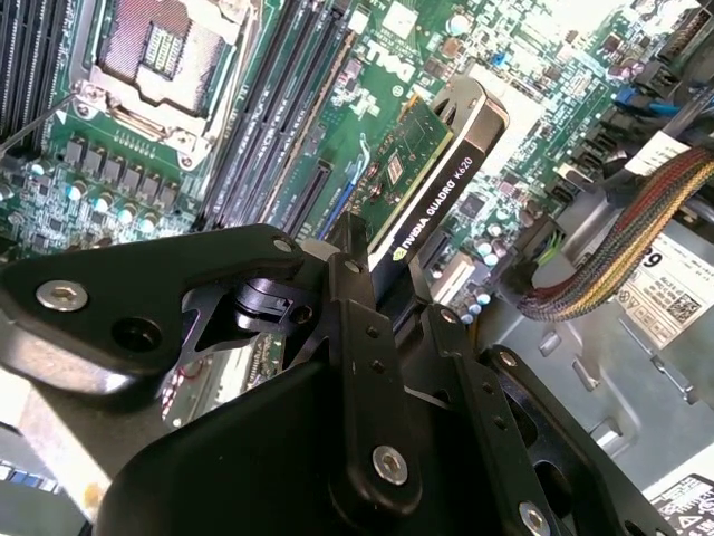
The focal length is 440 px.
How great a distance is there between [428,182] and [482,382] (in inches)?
2.22

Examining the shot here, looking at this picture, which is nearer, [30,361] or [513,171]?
[30,361]

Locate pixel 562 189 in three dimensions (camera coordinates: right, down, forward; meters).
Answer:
(0.117, -0.044, 0.249)

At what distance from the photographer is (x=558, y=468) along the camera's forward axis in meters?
0.095

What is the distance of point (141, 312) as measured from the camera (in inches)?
2.72

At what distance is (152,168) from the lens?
24.4 cm

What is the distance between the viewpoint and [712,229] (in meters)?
0.194

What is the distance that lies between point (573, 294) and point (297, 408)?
16.2cm

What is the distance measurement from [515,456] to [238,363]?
22.6 cm

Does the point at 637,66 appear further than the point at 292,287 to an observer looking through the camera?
Yes

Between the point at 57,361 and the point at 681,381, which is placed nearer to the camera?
the point at 57,361

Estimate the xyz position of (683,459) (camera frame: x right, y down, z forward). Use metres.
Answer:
(0.118, 0.069, 0.157)

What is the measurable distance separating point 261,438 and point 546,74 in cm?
23.0

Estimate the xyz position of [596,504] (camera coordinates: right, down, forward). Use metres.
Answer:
(0.045, 0.045, 0.083)

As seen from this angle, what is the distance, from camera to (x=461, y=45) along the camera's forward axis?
0.217 metres

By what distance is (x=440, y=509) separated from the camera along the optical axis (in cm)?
6.8

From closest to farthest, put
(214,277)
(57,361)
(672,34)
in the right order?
(57,361)
(214,277)
(672,34)

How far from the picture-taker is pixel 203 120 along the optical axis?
0.750 ft

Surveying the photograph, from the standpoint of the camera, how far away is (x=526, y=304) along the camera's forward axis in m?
0.209

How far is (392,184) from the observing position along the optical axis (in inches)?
5.46

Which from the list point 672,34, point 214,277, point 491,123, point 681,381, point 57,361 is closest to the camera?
point 57,361

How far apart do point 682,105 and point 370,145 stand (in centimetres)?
14.8
